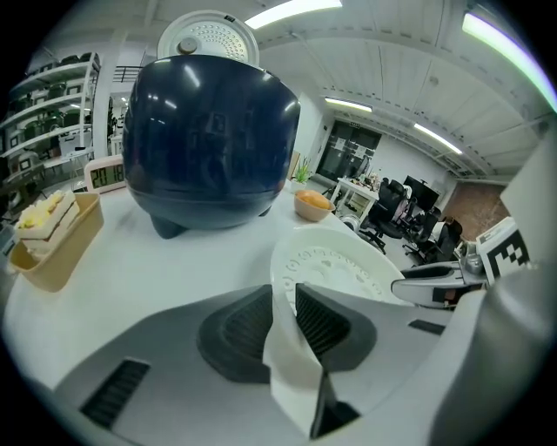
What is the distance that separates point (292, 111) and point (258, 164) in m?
0.094

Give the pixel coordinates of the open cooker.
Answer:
[204,149]

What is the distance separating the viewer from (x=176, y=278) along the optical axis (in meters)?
0.123

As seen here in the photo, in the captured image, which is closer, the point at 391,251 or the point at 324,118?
the point at 391,251

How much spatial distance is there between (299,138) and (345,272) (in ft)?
12.993

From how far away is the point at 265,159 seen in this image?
6.46 inches

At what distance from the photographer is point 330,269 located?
16.7cm

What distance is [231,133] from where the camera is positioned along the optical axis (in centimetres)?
11.9

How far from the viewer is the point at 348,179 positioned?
1.899 metres

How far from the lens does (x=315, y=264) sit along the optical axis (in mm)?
165

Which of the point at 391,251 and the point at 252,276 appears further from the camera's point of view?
the point at 391,251

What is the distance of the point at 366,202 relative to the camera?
3004mm

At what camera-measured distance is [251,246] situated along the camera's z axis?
20.4 cm

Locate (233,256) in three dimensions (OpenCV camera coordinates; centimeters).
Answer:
(-6.8, 4.9, 17.9)

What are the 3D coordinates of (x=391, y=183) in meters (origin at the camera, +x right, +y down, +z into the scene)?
(1.733, -0.612, 1.688)

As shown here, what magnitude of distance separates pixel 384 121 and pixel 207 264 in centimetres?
474.3

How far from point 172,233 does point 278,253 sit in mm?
162
